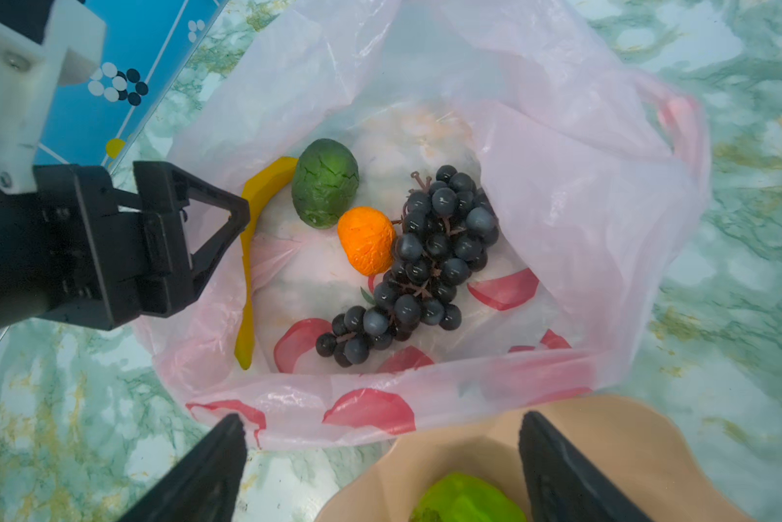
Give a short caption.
A robot gripper reaches over an open plastic bag of fruit on a marbled surface.
To get my fingers lined up with the banana seen at <250, 243>, which way and how far do I move sideways (cm)?
Left: 12.1 cm
gripper-frame offset to the plastic bag seen at <544, 125> (cm)?
Right: 9.6 cm / up: 6.1 cm / forward: 13.3 cm
What is the remaining forward travel for the fingers to reach the banana seen at <250, 243> (cm)?
22.2 cm
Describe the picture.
An open, pale plastic bag with red markings holds dark grapes, an orange fruit, a dark green fruit and a yellow banana-like item, with a black gripper at the left and a tan container holding something green below.
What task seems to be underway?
A robot seems to be moving fruit into or out of a plastic bag.
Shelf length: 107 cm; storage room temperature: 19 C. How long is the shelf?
The shelf is 107 cm long.
